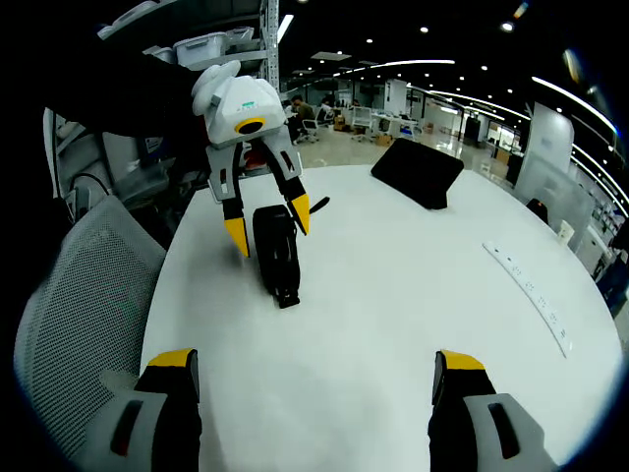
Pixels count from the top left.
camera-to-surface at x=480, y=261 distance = 10.7 inches.
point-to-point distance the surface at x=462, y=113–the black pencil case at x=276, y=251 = 254.2 inches.
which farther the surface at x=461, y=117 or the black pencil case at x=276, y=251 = The surface at x=461, y=117.
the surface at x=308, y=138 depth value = 149.5 inches.
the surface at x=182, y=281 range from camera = 9.9 inches.
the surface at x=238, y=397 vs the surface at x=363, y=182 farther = The surface at x=363, y=182.
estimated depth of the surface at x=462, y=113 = 145.7 inches.
